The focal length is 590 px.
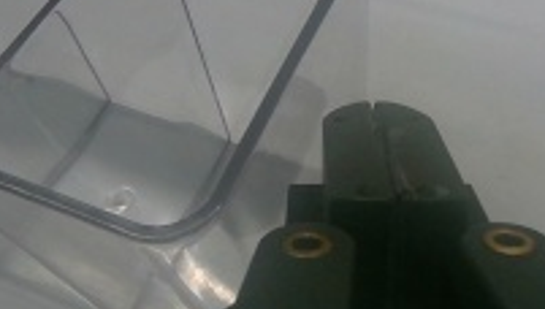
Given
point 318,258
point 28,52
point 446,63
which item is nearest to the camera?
point 318,258

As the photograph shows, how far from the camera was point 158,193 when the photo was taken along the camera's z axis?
0.172 meters

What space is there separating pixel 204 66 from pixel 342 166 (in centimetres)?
11.4

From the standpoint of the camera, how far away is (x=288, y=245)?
7.6 centimetres

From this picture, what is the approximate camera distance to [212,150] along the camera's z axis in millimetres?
178

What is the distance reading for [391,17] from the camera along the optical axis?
0.646ft

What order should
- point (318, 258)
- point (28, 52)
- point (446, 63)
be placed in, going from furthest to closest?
point (28, 52) > point (446, 63) > point (318, 258)

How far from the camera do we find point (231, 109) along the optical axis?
0.610ft

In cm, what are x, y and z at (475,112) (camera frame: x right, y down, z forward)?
(6.1, -1.3, 17.3)

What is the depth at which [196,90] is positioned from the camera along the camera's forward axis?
7.52 inches

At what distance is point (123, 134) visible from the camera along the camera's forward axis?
18.5 centimetres

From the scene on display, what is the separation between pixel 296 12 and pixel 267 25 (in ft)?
0.038

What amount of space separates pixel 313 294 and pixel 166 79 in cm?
14.1

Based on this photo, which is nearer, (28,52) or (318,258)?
(318,258)

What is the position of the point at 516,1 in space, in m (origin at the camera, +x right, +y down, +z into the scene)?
(0.084, -0.053, 0.194)

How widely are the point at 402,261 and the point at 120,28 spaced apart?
15.8cm

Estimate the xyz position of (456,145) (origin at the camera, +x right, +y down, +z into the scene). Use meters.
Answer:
(0.054, -0.003, 0.167)

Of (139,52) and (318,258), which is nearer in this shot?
(318,258)

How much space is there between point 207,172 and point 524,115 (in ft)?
0.314

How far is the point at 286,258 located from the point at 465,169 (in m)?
0.105

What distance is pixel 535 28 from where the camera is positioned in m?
0.187

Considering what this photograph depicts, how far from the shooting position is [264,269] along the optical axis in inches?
2.77
